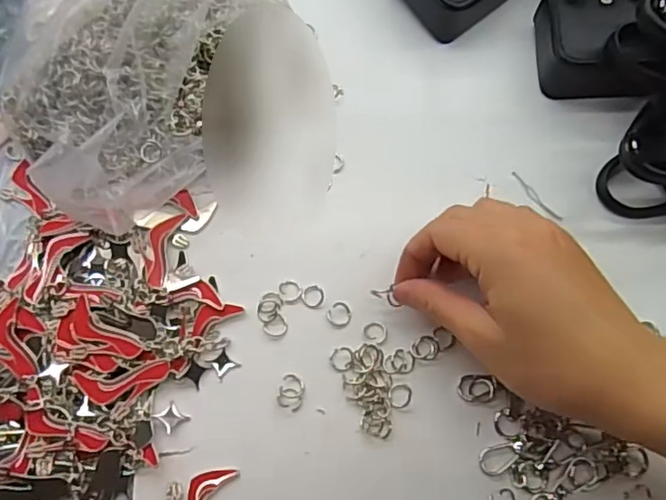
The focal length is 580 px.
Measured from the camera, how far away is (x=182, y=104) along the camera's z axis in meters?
0.331

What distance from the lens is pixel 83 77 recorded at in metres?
0.338

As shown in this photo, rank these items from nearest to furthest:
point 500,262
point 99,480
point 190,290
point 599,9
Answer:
point 500,262
point 99,480
point 190,290
point 599,9

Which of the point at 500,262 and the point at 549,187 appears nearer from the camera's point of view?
the point at 500,262

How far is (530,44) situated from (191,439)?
31.8 cm

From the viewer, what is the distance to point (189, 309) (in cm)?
31.3

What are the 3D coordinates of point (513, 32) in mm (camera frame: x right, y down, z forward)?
(121, -145, 387)

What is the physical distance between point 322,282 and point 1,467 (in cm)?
18.0

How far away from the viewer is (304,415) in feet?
0.973

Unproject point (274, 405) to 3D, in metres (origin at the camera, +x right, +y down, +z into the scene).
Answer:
(-0.030, 0.080, 0.298)

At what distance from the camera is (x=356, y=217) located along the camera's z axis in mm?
338

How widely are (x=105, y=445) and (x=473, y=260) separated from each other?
19.9cm

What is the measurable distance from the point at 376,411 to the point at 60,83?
0.847 ft

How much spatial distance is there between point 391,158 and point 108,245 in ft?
0.562

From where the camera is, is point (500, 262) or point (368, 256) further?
point (368, 256)

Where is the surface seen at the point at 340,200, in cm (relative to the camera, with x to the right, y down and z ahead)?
(0.5, -2.9, 34.2)

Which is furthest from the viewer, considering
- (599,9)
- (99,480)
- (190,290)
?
(599,9)

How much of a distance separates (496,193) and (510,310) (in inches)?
4.68

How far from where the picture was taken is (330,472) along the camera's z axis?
0.940 feet

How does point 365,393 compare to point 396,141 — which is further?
point 396,141

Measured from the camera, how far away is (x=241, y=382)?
0.303 metres

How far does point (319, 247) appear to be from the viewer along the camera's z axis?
331 mm

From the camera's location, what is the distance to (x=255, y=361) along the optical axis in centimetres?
30.7
